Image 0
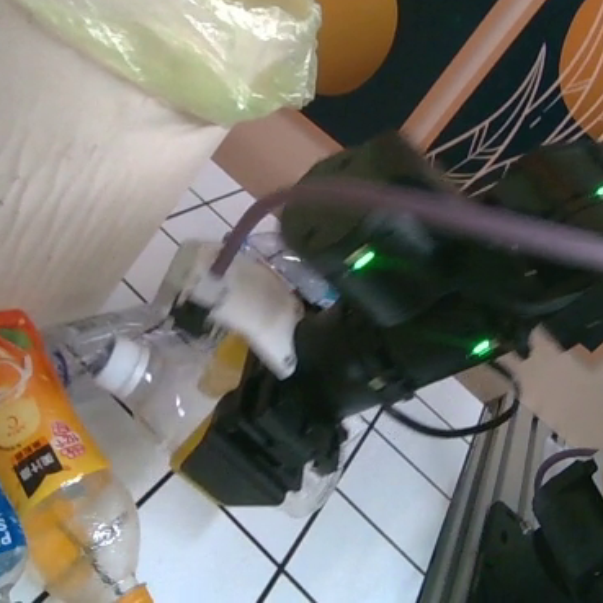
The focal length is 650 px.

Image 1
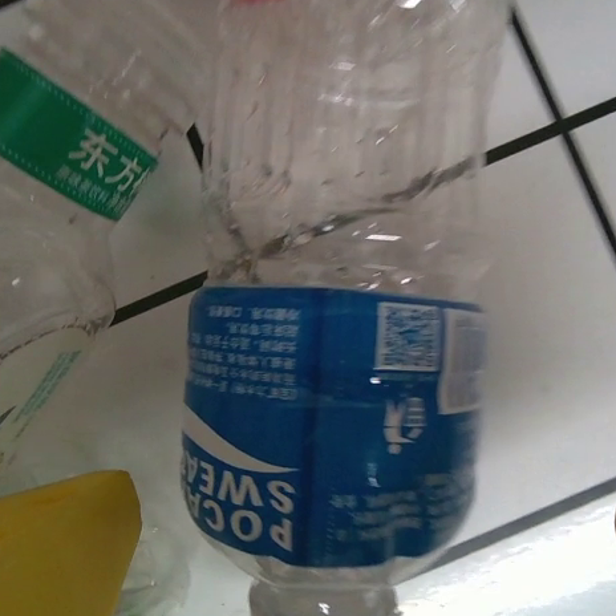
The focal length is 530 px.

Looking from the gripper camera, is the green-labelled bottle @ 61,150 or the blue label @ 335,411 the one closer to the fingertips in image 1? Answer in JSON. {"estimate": "blue label"}
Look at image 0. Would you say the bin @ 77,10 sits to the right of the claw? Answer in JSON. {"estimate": false}
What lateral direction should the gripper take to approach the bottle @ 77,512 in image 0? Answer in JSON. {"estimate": "left"}
